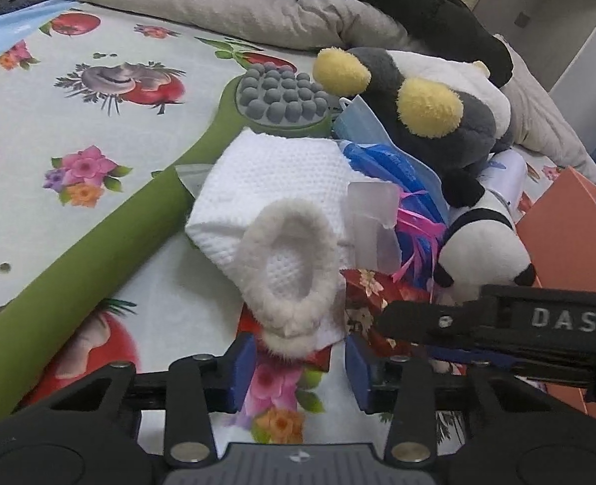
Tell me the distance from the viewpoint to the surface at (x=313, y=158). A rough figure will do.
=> ~23 centimeters.
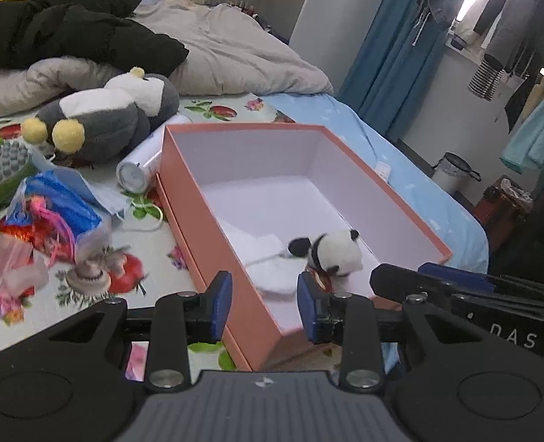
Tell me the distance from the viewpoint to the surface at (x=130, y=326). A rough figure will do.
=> ~9 centimeters.
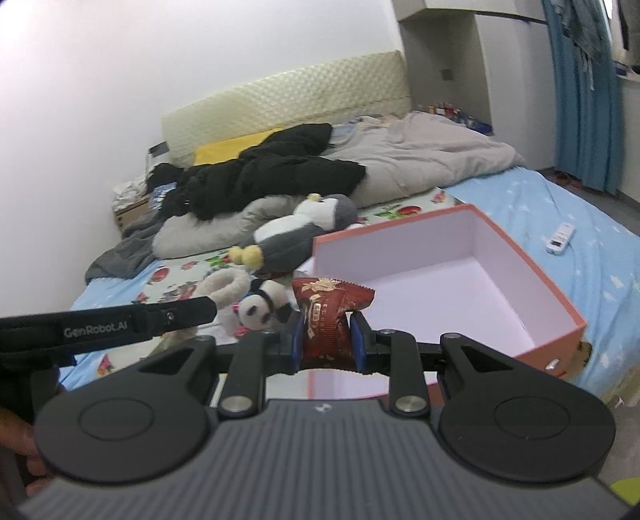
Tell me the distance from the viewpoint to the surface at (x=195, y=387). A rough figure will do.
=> ~7 centimeters.
